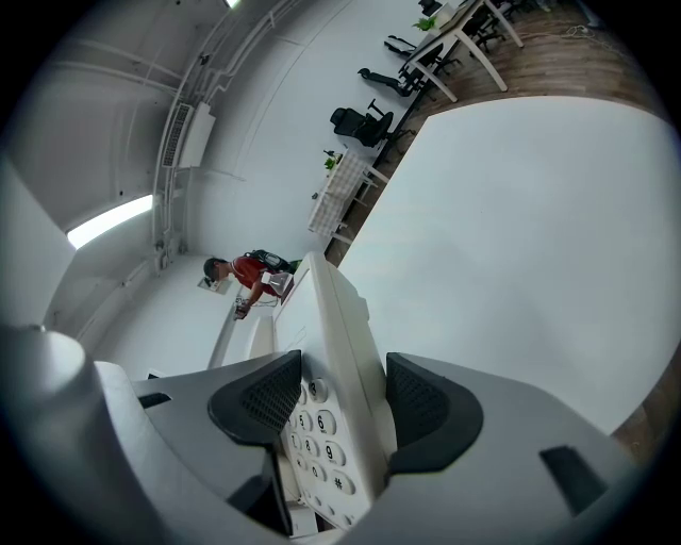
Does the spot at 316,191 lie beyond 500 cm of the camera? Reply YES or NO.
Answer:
NO
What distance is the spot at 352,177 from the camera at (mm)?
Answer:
1625 mm
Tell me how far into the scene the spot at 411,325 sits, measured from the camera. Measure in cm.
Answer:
23.2 cm
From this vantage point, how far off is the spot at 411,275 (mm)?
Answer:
264 mm
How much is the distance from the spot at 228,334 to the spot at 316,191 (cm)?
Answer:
275.7 cm
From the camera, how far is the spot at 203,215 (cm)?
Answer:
247.0 cm
